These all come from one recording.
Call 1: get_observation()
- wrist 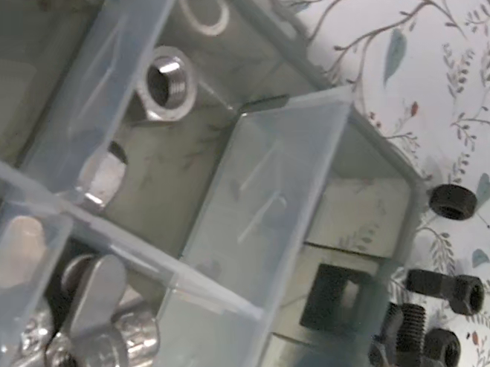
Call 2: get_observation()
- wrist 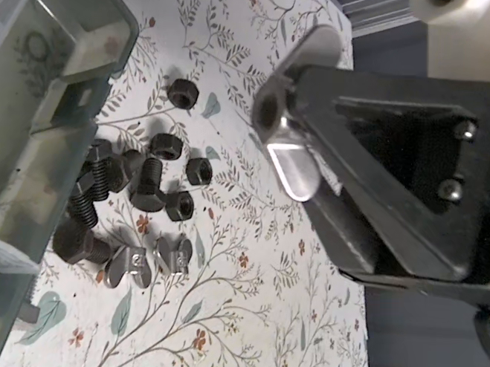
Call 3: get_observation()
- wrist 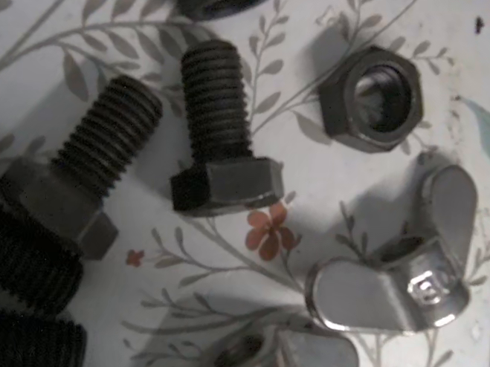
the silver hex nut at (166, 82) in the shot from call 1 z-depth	18 cm.
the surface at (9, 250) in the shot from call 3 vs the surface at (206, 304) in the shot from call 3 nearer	The surface at (9, 250) in the shot from call 3.
